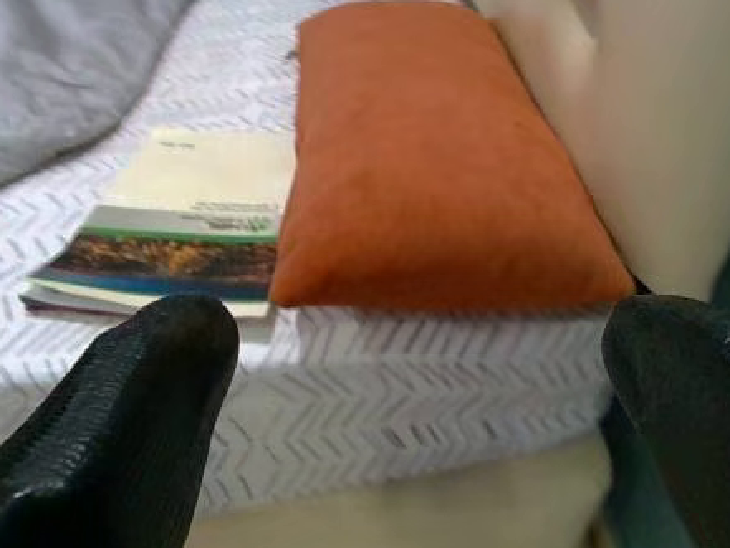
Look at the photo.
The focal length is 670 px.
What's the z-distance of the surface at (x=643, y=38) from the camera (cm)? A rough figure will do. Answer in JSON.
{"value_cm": 40}

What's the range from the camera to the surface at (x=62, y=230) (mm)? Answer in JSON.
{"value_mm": 616}

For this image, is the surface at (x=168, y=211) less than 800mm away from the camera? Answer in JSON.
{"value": true}

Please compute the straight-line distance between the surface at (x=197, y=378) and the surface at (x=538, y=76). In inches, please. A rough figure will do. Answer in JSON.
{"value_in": 23}

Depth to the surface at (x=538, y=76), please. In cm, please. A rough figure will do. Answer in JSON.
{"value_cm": 60}

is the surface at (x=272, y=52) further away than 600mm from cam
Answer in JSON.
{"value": true}

